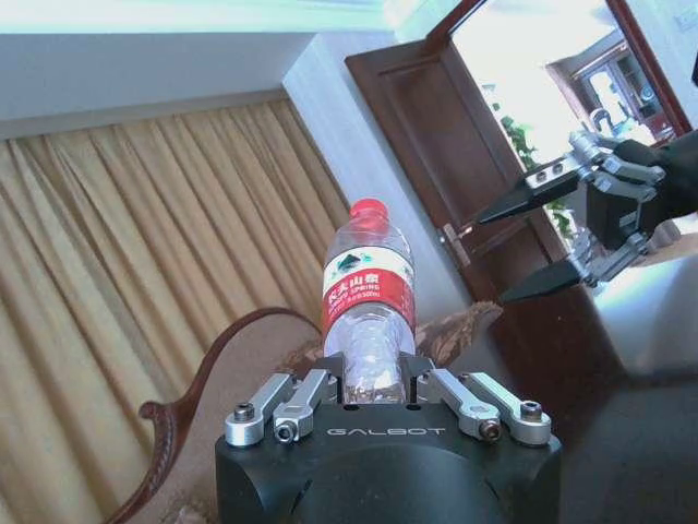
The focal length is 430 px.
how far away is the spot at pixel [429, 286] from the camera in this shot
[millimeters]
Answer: approx. 2481 millimeters
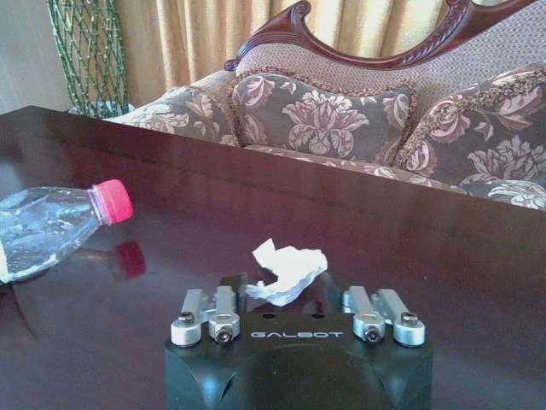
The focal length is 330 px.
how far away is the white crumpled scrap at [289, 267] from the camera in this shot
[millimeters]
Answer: approx. 231 millimeters
